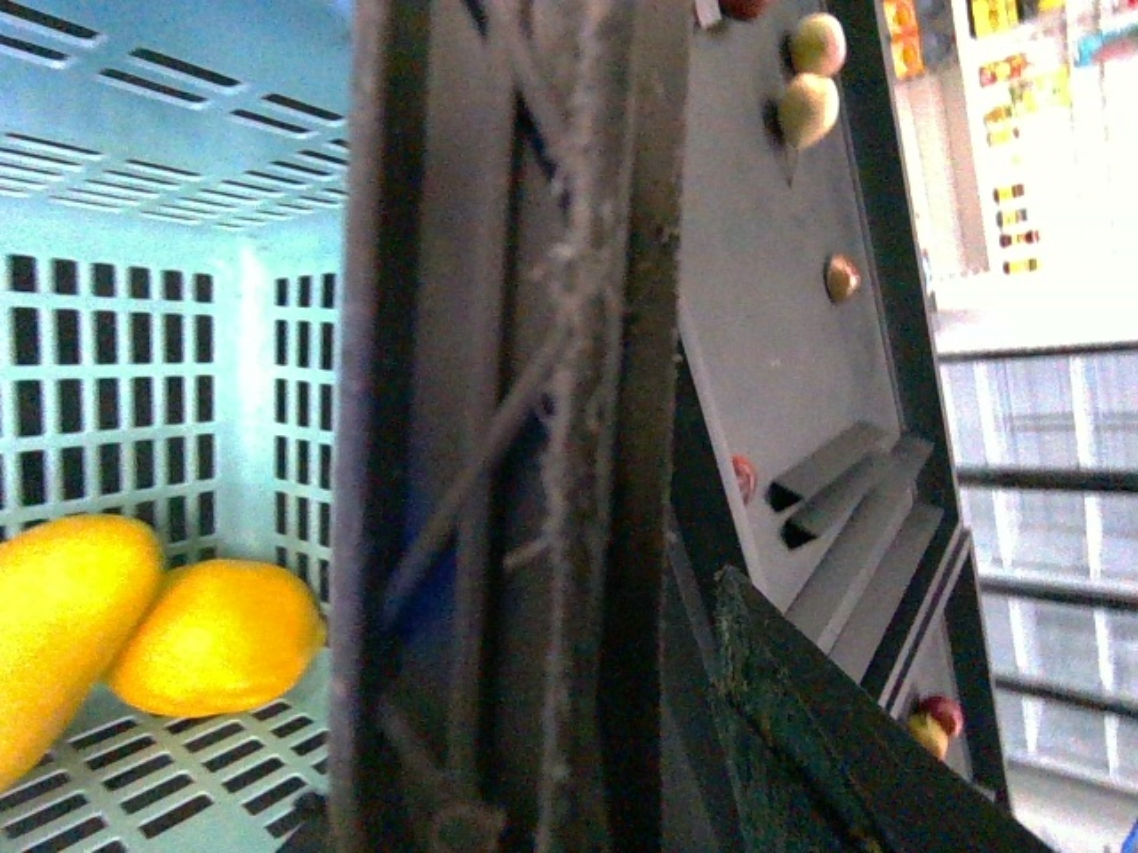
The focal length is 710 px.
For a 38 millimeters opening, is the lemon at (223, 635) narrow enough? no
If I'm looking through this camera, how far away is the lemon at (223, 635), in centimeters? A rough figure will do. about 29 centimeters
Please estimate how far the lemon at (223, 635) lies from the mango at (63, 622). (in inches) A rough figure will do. about 2 inches
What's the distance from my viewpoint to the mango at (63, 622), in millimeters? about 250 millimeters
